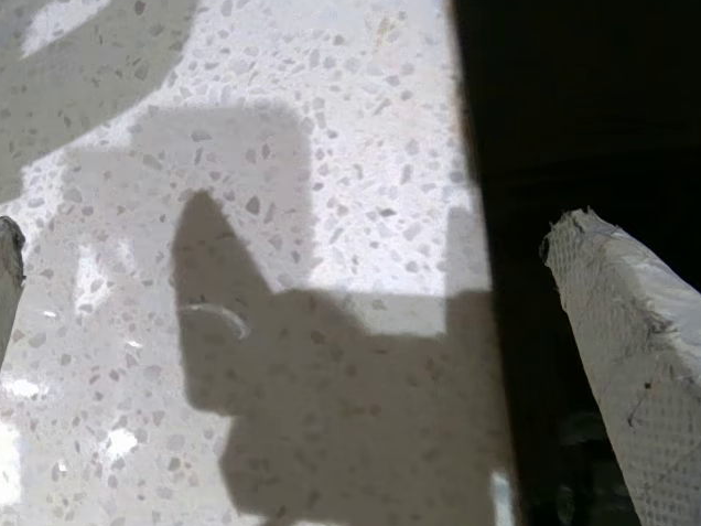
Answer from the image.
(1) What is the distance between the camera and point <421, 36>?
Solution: Roughly 18.3 centimetres
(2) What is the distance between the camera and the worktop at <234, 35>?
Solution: Roughly 18.8 centimetres
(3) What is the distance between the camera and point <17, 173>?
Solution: Roughly 18.6 centimetres
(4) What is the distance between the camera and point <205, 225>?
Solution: Roughly 17.9 centimetres
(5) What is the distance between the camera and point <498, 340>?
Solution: Roughly 16.7 centimetres
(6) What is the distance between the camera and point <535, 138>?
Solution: Roughly 17.3 centimetres
